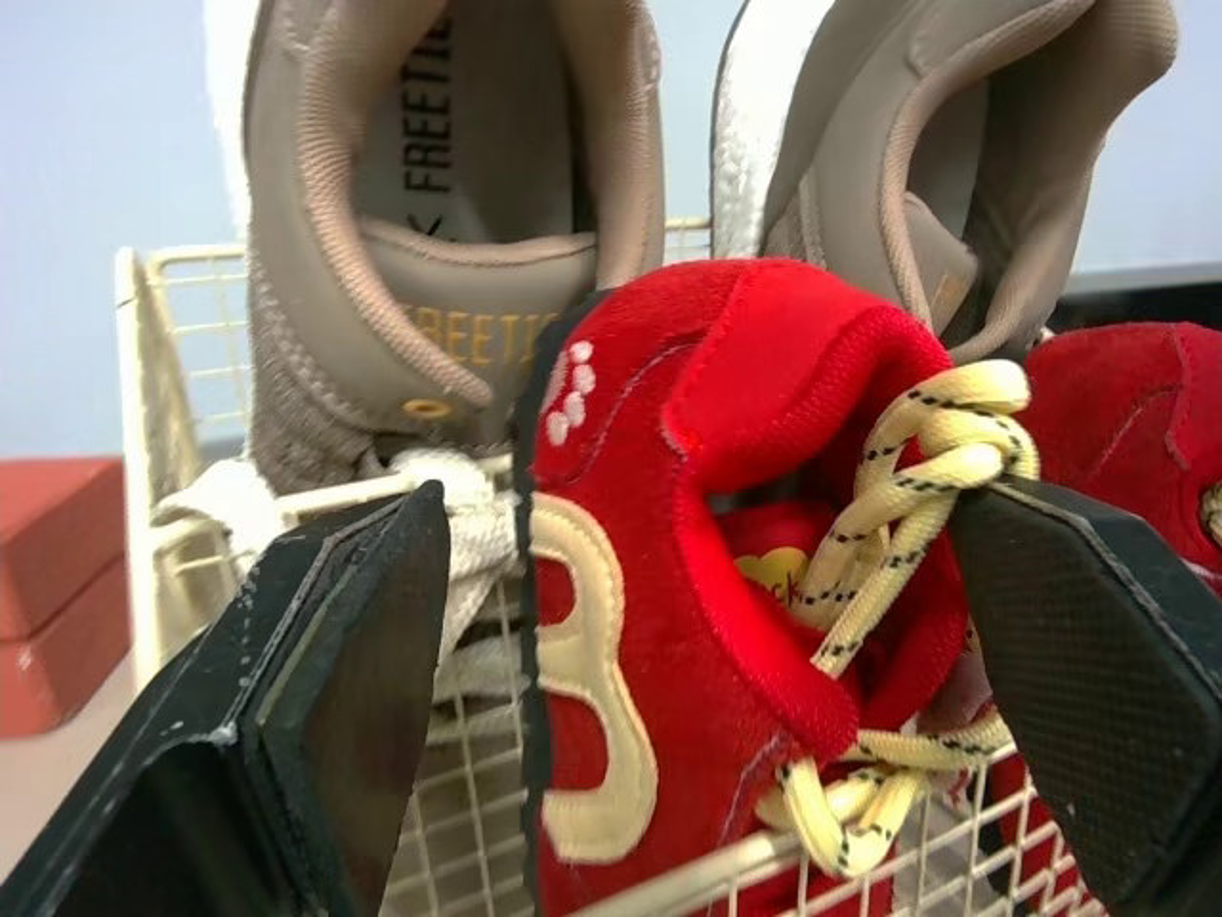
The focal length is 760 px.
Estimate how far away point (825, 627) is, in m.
0.104
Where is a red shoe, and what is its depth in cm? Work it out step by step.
Location: (718, 377)
Edges: (734, 263), (747, 834)
Size in the image = √((747 - 734)² + (834 - 263)²) = 571 px
Real size ≈ 8.1 cm
Distance = focal length · real size / size in the image = 760 · 8.1 / 571 = 10.8 cm
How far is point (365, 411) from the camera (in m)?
0.135
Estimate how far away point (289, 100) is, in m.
0.120
